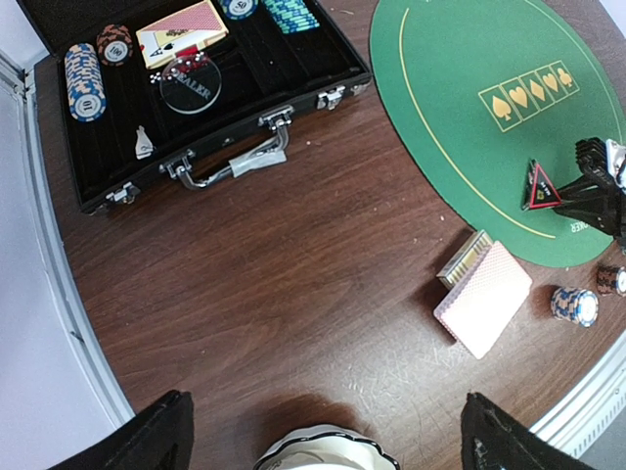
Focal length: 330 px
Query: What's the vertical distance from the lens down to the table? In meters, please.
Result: 0.298
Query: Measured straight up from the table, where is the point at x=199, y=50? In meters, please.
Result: 0.024
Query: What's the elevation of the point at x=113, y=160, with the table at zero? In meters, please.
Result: 0.017
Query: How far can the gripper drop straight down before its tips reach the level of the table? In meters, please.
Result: 0.201
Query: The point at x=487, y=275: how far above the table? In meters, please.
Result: 0.036
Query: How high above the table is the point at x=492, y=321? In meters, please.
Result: 0.035
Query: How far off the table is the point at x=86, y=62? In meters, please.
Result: 0.044
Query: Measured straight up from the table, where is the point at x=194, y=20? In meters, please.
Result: 0.031
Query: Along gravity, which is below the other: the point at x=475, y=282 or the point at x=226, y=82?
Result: point at x=226, y=82
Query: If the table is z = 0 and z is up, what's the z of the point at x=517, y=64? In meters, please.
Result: 0.000
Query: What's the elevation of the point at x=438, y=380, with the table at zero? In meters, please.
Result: 0.000
